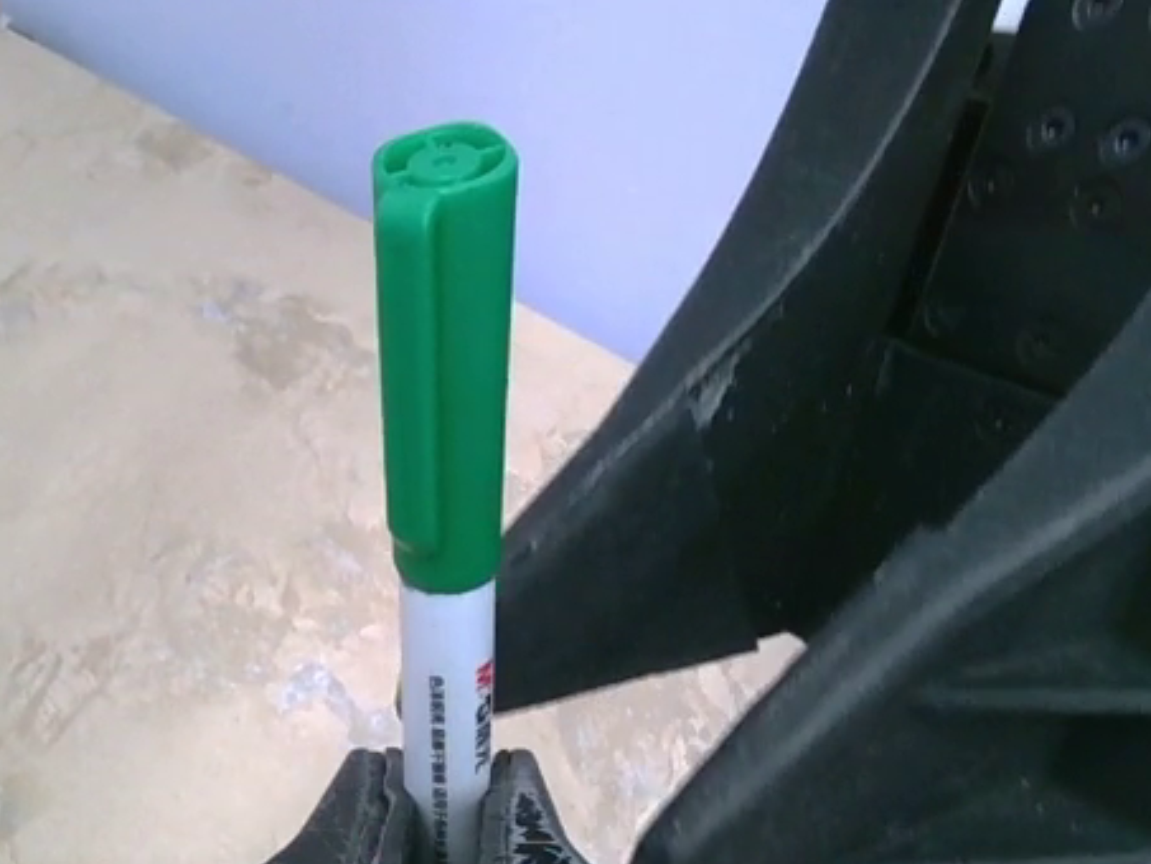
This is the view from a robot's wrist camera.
The image puts the green plastic cap at pixel x=445, y=168 at a depth of 8.9 centimetres.
Taking its longest dimension, the green plastic cap at pixel x=445, y=168 measures about 4.3 centimetres.
The green plastic cap at pixel x=445, y=168 is roughly 1.1 centimetres across.
